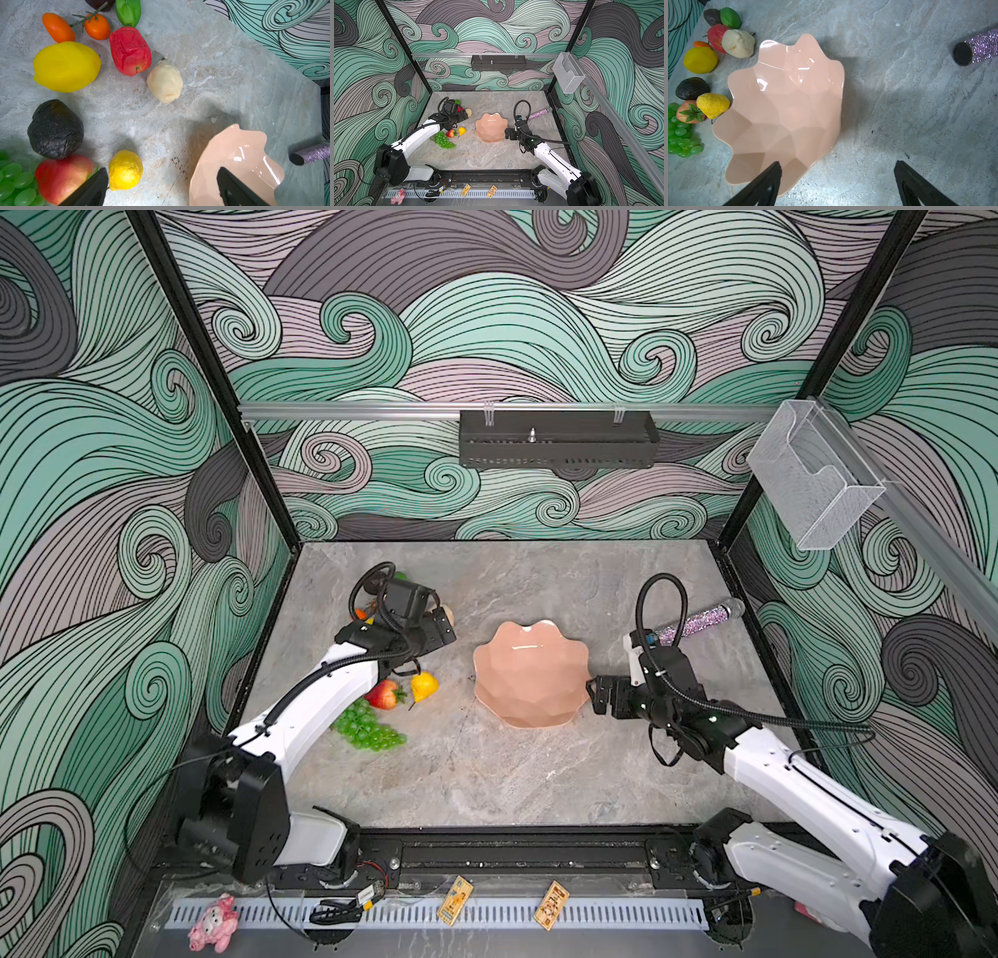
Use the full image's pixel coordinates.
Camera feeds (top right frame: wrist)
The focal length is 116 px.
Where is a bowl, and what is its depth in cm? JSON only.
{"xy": [784, 89], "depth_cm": 26.1}
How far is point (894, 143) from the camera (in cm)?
18.7
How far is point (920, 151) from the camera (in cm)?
17.5
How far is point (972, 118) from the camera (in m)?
0.17
